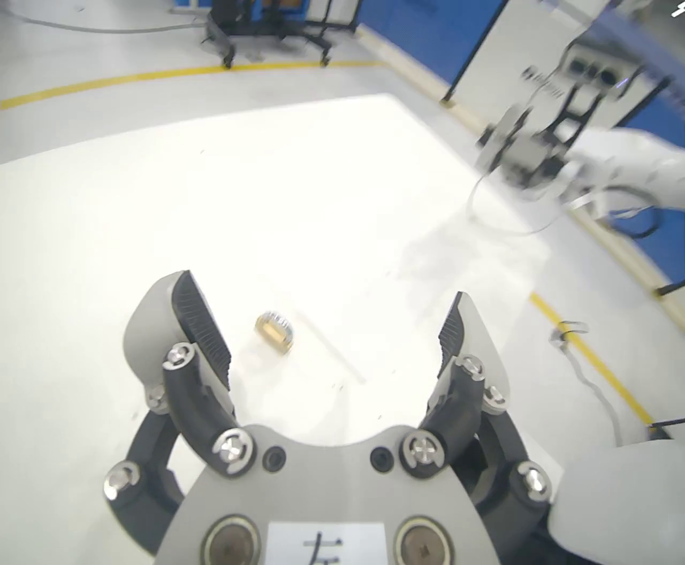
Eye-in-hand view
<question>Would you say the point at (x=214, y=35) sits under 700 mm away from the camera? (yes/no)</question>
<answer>No.</answer>
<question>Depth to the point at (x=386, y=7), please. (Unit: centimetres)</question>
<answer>239.9 cm.</answer>
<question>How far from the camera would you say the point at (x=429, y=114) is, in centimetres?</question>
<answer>234.6 cm.</answer>
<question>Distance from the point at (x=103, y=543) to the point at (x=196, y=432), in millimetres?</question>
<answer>236 mm.</answer>
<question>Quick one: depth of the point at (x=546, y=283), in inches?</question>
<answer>63.7 in.</answer>
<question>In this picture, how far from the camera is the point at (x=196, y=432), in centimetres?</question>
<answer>6.3 cm.</answer>
